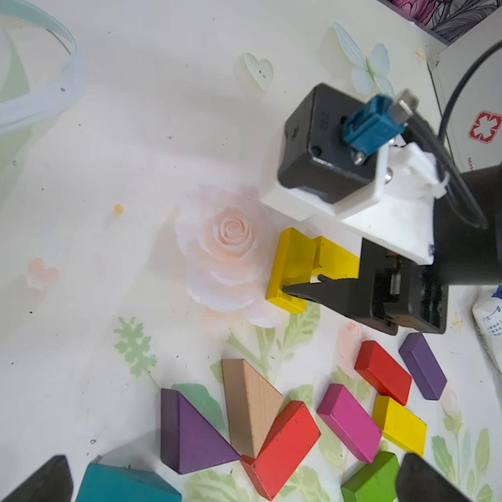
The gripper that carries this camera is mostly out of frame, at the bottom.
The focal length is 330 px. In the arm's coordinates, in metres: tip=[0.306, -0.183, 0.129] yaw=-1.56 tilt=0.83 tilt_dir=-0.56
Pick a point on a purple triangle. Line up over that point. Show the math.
Purple triangle: at (194, 448)
Going straight down, the gripper lands at: (133, 415)
Error right in the picture ≈ 0.028 m
Error up in the picture ≈ -0.015 m
Picture right, in the arm's axes = (cos(yaw), sin(yaw)) = (cos(-1.56), sin(-1.56)) = (0.011, -1.000)
Picture up, in the arm's axes = (-sin(yaw), cos(yaw)) = (1.000, 0.011)
Move = error right · picture right + error up · picture up = 0.028 · (0.011, -1.000) + (-0.015) · (1.000, 0.011) = (-0.015, -0.028) m
Target = tip + move = (0.306, -0.183) + (-0.015, -0.028) = (0.291, -0.211) m
Distance to move = √((-0.015)² + (-0.028)²) = 0.032 m
Lined up already (within 0.02 m)? 0.032 ≥ 0.02, so no
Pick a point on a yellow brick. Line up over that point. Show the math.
Yellow brick: at (402, 427)
Going straight down, the gripper lands at: (133, 415)
Error right in the picture ≈ 0.243 m
Error up in the picture ≈ -0.027 m
Picture right, in the arm's axes = (cos(yaw), sin(yaw)) = (cos(-1.56), sin(-1.56)) = (0.011, -1.000)
Picture up, in the arm's axes = (-sin(yaw), cos(yaw)) = (1.000, 0.011)
Move = error right · picture right + error up · picture up = 0.243 · (0.011, -1.000) + (-0.027) · (1.000, 0.011) = (-0.024, -0.243) m
Target = tip + move = (0.306, -0.183) + (-0.024, -0.243) = (0.282, -0.426) m
Distance to move = √((-0.024)² + (-0.243)²) = 0.244 m
Lined up already (within 0.02 m)? 0.244 ≥ 0.02, so no
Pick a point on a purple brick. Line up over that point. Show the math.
Purple brick: at (422, 363)
Going straight down, the gripper lands at: (133, 415)
Error right in the picture ≈ 0.285 m
Error up in the picture ≈ 0.027 m
Picture right, in the arm's axes = (cos(yaw), sin(yaw)) = (cos(-1.56), sin(-1.56)) = (0.011, -1.000)
Picture up, in the arm's axes = (-sin(yaw), cos(yaw)) = (1.000, 0.011)
Move = error right · picture right + error up · picture up = 0.285 · (0.011, -1.000) + 0.027 · (1.000, 0.011) = (0.030, -0.285) m
Target = tip + move = (0.306, -0.183) + (0.030, -0.285) = (0.336, -0.468) m
Distance to move = √(0.030² + (-0.285)²) = 0.287 m
Lined up already (within 0.02 m)? 0.287 ≥ 0.02, so no
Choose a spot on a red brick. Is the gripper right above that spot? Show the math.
Red brick: at (375, 365)
Going straight down, the gripper lands at: (133, 415)
Error right in the picture ≈ 0.213 m
Error up in the picture ≈ 0.026 m
Picture right, in the arm's axes = (cos(yaw), sin(yaw)) = (cos(-1.56), sin(-1.56)) = (0.011, -1.000)
Picture up, in the arm's axes = (-sin(yaw), cos(yaw)) = (1.000, 0.011)
Move = error right · picture right + error up · picture up = 0.213 · (0.011, -1.000) + 0.026 · (1.000, 0.011) = (0.028, -0.213) m
Target = tip + move = (0.306, -0.183) + (0.028, -0.213) = (0.334, -0.396) m
Distance to move = √(0.028² + (-0.213)²) = 0.215 m
Lined up (within 0.02 m)? 0.215 ≥ 0.02, so no
